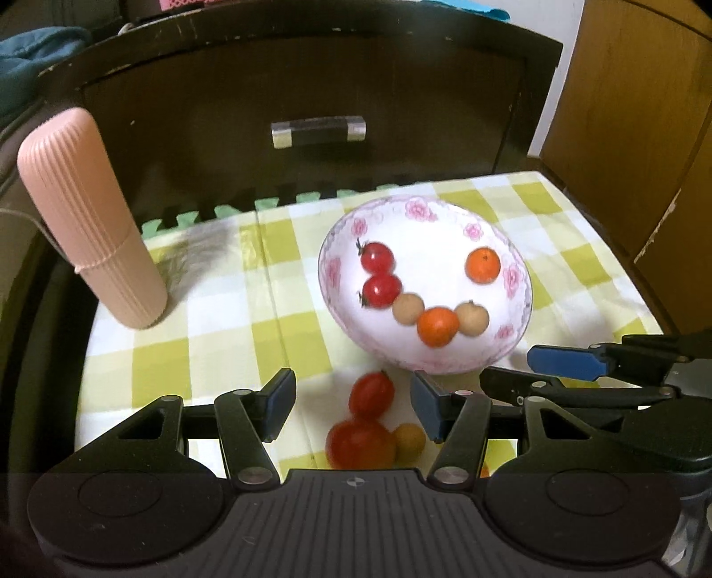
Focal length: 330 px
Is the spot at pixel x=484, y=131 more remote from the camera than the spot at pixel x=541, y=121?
No
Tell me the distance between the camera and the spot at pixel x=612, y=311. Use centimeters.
28.5
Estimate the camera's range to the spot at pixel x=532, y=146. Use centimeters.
81.9
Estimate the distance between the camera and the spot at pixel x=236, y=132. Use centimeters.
27.6
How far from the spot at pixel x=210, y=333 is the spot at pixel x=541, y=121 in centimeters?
98.7
